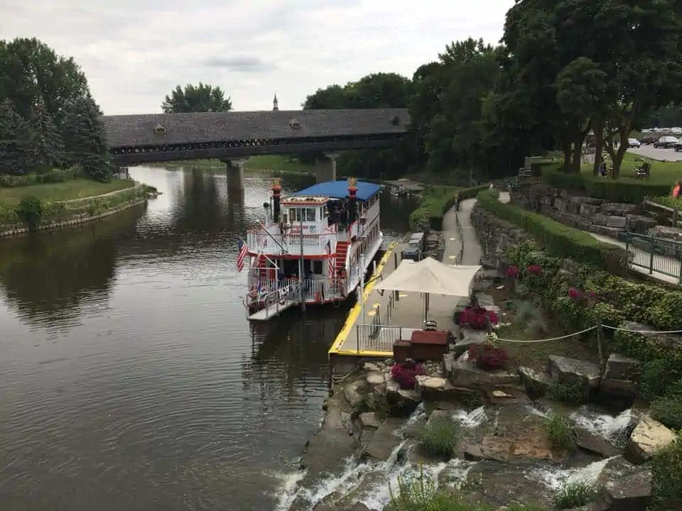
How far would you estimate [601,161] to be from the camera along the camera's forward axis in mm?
37031

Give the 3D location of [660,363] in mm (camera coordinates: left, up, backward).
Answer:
(-7701, -2613, -14578)

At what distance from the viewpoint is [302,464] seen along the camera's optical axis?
52.2 feet

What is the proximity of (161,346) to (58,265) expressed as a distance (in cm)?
1928

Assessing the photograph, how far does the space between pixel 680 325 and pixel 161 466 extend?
1395 cm

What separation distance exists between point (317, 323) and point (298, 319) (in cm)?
102

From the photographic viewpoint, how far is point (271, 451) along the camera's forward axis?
671 inches

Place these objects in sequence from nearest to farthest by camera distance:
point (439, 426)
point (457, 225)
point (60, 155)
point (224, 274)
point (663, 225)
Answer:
point (439, 426)
point (663, 225)
point (224, 274)
point (457, 225)
point (60, 155)

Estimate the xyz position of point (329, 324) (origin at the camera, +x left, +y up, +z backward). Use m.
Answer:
(0.50, -3.17, -27.69)

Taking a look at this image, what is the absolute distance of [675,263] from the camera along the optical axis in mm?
16906

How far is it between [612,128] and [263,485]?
2783cm

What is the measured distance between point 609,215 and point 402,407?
1469 centimetres

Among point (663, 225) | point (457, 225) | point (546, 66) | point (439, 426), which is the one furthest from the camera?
point (457, 225)

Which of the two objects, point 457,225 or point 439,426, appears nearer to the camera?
point 439,426

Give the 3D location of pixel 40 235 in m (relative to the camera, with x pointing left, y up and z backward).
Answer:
(25.51, 1.66, -51.25)

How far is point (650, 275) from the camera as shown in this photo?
17.3 meters

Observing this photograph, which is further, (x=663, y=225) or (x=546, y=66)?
(x=546, y=66)

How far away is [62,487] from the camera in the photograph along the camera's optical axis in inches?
611

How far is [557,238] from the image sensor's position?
22.3m

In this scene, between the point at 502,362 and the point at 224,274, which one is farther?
the point at 224,274

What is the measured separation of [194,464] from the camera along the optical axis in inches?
647

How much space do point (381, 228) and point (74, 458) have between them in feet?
133

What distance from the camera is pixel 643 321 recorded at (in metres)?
16.1
